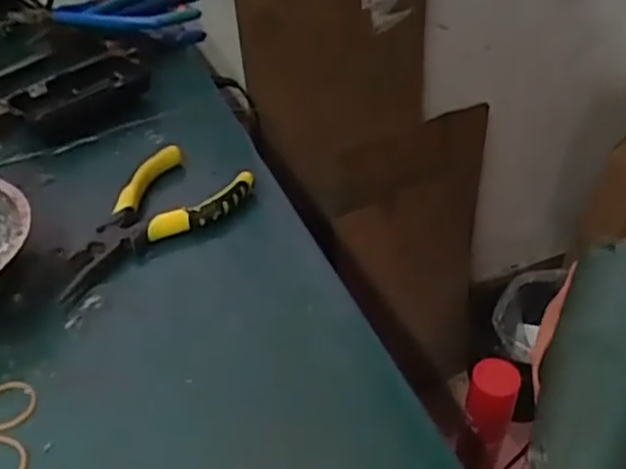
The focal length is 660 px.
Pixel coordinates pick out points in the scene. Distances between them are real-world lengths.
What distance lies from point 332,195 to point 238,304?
1.654 feet

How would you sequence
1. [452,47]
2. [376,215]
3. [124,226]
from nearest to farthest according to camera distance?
[124,226] < [452,47] < [376,215]

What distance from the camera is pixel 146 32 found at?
22.31 inches

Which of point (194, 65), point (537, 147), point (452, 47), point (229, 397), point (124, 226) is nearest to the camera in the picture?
point (229, 397)

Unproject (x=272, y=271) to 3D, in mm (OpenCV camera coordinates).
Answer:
(-25, 24, 411)

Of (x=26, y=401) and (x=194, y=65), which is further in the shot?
(x=194, y=65)

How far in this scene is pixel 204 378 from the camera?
0.352m

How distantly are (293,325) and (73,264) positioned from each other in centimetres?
14.7

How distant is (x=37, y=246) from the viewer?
0.428 metres

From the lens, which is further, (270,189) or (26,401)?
(270,189)

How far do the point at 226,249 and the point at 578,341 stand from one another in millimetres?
270

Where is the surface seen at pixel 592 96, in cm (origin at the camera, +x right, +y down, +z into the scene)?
(41.8, -20.6, 99.1)

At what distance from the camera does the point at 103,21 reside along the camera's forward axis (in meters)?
0.570

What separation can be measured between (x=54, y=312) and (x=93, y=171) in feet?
0.460

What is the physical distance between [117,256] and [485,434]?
60.5cm

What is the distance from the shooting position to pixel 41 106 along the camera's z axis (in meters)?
0.534

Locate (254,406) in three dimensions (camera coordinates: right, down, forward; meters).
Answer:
(-0.030, 0.089, 0.336)

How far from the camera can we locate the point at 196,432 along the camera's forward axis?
328 mm

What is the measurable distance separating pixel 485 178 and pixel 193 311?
73.5 centimetres

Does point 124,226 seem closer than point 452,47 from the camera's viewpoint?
Yes

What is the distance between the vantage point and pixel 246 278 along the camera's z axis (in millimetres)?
407

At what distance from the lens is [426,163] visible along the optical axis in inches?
35.93

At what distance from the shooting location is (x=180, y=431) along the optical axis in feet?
1.080
